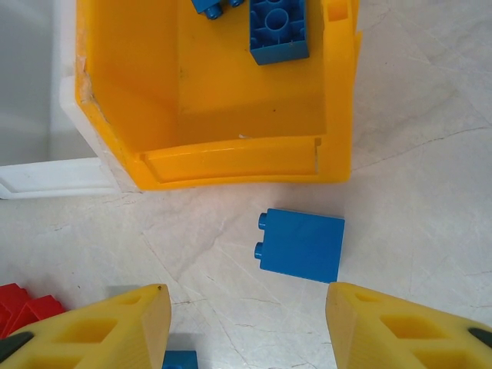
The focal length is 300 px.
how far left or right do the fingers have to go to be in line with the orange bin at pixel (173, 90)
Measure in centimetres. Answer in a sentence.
To be in line with the orange bin at pixel (173, 90), the fingertips should slide 4.8 centimetres to the left.
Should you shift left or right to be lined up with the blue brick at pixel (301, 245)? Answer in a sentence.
In the photo, the blue brick at pixel (301, 245) is found to the right of the gripper.
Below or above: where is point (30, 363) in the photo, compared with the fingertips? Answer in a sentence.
Point (30, 363) appears below the fingertips in the photo.
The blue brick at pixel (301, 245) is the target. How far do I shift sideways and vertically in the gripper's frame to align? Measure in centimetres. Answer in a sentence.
The alignment correction needed for the blue brick at pixel (301, 245) in gripper coordinates is 2.8 centimetres to the right and 2.0 centimetres down.
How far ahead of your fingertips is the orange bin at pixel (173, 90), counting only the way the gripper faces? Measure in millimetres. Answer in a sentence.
Measured along the approach axis, the fingertips are short of the orange bin at pixel (173, 90) by 139 millimetres.
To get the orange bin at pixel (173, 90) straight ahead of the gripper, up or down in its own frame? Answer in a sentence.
For pointing at the orange bin at pixel (173, 90), the required vertical shift in the tool frame is up.
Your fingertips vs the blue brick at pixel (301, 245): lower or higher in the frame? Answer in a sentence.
In the frame, the fingertips appear lower than the blue brick at pixel (301, 245).
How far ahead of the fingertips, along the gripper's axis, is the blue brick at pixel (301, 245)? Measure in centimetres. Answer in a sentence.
Moving straight along its axis, the tool tip reaches the level of the blue brick at pixel (301, 245) after 5.3 centimetres.
